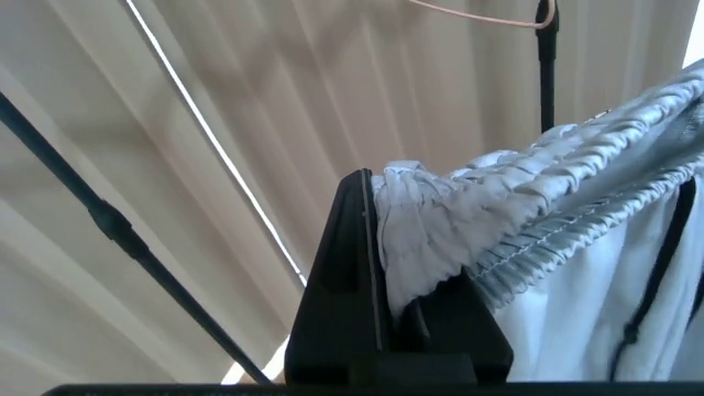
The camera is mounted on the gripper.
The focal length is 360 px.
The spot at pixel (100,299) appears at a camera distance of 0.842 m.
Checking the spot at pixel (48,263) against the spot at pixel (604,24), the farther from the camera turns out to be the spot at pixel (604,24).
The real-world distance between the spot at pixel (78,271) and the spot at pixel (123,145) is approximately 0.312 m.
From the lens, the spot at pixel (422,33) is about 0.777 m away.
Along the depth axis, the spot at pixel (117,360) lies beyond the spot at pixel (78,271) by 0.177 m.
